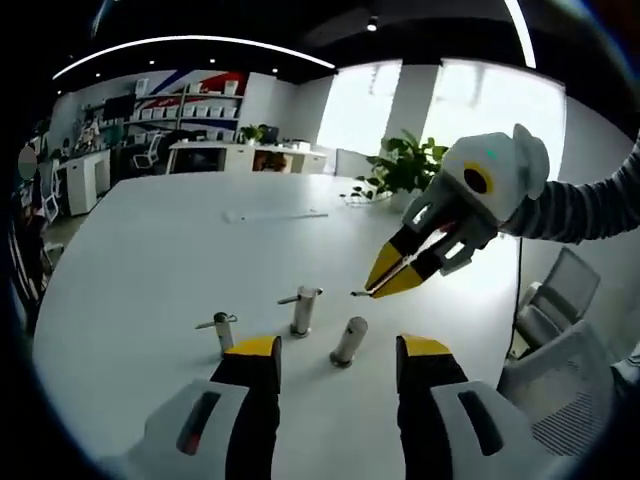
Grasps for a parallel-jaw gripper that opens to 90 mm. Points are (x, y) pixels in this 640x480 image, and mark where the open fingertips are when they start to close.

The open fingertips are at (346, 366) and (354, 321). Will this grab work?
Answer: Yes

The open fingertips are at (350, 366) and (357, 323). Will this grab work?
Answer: Yes

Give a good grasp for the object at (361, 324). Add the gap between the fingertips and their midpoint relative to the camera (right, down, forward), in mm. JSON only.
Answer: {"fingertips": [[328, 334], [370, 351]], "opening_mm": 46, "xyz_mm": [15, 99, 196]}

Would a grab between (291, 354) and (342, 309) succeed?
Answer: No

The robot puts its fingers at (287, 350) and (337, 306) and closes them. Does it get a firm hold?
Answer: No

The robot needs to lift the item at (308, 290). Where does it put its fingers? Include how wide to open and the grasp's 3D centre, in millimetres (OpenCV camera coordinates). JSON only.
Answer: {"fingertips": [[283, 294], [318, 333]], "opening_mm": 65, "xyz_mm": [-38, 74, 219]}

